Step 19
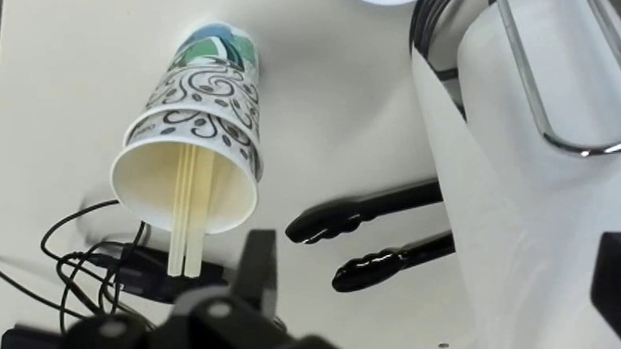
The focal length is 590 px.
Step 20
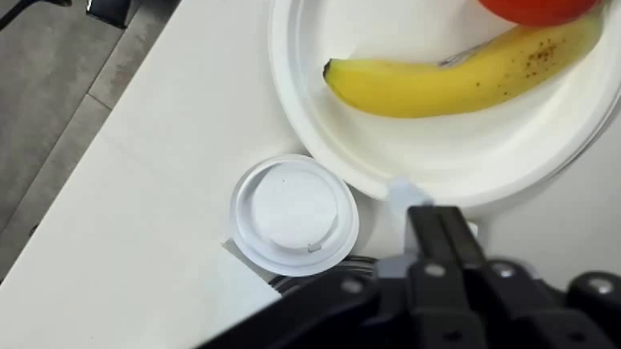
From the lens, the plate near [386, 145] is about forty-one centimetres away.
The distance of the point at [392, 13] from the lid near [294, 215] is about sixteen centimetres.
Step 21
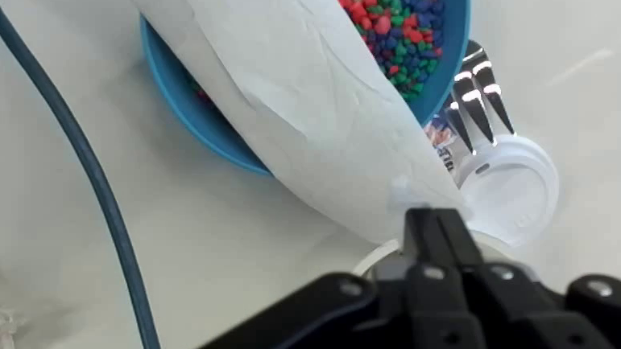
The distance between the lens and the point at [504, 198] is forty-one centimetres.
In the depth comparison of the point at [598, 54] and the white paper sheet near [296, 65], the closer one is the white paper sheet near [296, 65].
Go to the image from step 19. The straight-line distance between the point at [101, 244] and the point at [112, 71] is twenty-three centimetres.
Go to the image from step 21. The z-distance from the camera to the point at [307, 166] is thirty-three centimetres.
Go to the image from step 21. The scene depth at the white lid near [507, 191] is forty-one centimetres.
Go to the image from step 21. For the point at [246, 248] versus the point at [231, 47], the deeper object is the point at [246, 248].
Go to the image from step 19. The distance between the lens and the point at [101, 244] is sixty-three centimetres.
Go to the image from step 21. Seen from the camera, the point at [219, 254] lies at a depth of forty-two centimetres.
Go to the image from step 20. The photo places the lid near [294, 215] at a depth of forty-three centimetres.
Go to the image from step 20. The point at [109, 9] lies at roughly one hundred fifteen centimetres from the camera.
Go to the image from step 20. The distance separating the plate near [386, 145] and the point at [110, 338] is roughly twenty-eight centimetres.
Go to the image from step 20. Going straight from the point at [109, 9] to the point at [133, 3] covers fourteen centimetres.
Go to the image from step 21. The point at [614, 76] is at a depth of forty-two centimetres.
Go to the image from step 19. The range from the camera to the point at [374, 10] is forty-two centimetres.
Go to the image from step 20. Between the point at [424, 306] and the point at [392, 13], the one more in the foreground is the point at [424, 306].
